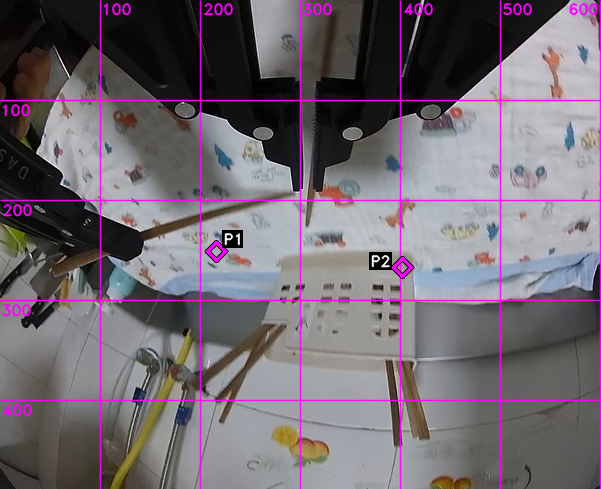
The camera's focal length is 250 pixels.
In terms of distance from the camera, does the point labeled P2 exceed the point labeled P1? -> No.
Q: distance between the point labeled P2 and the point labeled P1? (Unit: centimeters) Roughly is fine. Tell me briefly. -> Somewhere around 29 centimeters.
